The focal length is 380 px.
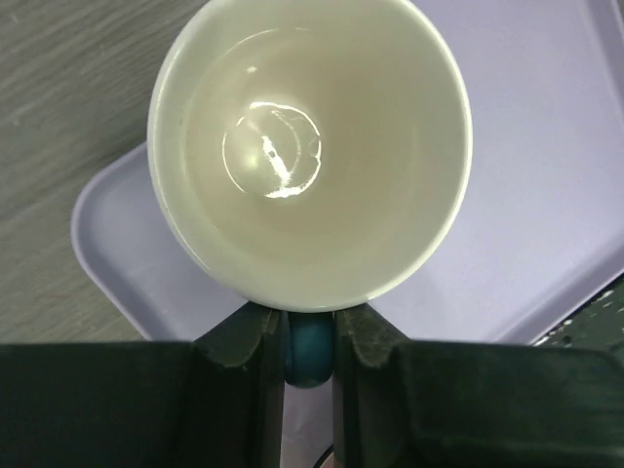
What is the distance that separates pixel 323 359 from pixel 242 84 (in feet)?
0.271

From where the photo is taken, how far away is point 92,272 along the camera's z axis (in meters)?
0.183

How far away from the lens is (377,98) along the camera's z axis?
11.9cm

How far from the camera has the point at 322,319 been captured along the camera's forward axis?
110mm

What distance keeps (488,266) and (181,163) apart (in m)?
0.205

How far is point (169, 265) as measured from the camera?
193mm

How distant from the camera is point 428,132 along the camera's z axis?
11.0 cm

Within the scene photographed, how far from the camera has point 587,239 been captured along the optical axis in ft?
0.827

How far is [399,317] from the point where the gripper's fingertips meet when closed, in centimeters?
10.2

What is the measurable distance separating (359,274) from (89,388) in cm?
8.0

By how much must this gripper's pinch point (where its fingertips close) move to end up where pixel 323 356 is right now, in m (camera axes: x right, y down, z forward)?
(0.005, 0.017, -0.043)

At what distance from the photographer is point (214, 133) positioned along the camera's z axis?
11.0 cm

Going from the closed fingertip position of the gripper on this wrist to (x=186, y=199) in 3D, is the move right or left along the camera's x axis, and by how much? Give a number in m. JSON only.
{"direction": "left", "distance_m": 0.029}

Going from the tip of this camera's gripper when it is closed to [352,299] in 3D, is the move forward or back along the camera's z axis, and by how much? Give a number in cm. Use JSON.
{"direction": "back", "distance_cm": 4.9}

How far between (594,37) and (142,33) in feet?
0.823

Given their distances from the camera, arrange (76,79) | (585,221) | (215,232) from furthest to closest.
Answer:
(585,221) > (76,79) > (215,232)

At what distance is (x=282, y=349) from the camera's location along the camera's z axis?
9.5cm

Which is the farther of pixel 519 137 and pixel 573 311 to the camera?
pixel 573 311

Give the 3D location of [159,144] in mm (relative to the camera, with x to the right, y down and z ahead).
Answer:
(-34, -20, 85)

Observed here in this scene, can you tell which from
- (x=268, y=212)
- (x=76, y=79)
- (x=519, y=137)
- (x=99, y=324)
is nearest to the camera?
(x=268, y=212)

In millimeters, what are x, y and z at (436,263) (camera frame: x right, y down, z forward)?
(74, 17, 228)

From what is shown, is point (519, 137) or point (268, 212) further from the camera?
point (519, 137)

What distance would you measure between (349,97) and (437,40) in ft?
0.113

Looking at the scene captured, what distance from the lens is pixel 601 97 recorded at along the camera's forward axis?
0.234 m

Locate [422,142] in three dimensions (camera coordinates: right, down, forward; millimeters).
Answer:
(33, -27, 112)

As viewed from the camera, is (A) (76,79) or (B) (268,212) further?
(A) (76,79)

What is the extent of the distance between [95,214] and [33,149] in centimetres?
3.8
